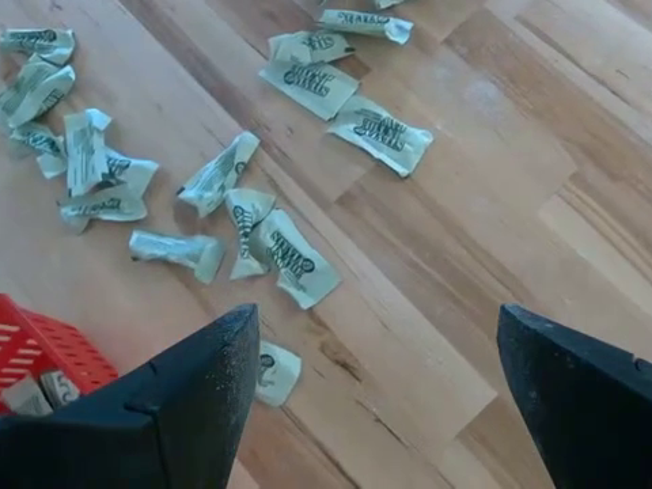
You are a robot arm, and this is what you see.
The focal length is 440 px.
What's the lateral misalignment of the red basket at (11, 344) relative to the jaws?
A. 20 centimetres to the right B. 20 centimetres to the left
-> B. 20 centimetres to the left
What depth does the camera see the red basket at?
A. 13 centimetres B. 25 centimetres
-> B. 25 centimetres
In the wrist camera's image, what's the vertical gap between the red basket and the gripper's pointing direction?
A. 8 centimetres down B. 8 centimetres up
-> A. 8 centimetres down
